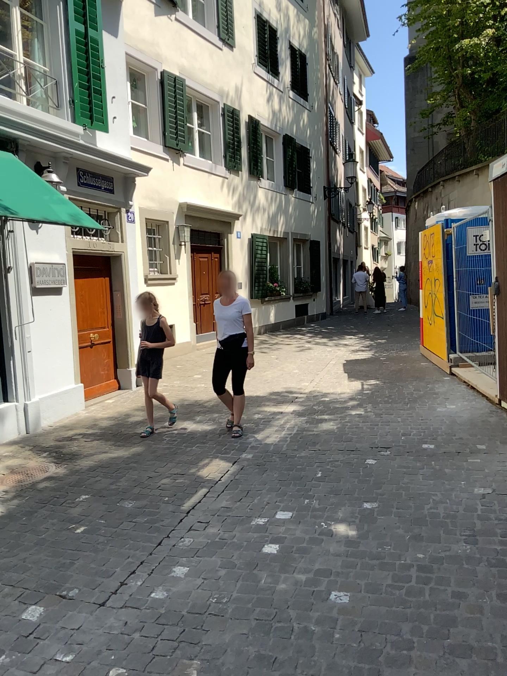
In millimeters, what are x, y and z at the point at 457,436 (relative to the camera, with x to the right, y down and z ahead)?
(1792, 883, 4984)

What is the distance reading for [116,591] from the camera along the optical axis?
9.47ft

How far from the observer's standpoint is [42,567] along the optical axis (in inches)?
123

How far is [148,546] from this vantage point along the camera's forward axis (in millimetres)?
3346

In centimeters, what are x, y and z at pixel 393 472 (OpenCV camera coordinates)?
(105, 103, 426)

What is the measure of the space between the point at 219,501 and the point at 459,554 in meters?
1.65

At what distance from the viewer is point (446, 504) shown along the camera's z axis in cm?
362

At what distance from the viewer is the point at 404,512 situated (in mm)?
3559

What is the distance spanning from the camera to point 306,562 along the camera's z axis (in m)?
3.05

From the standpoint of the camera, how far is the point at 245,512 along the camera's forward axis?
3.75m

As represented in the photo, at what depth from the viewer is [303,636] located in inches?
96.0

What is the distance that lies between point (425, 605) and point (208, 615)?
1.00 metres

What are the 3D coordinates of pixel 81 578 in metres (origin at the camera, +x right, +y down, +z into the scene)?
(-0.93, 1.30, 3.02)

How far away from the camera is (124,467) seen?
4.68m

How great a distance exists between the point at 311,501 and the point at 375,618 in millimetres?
1343
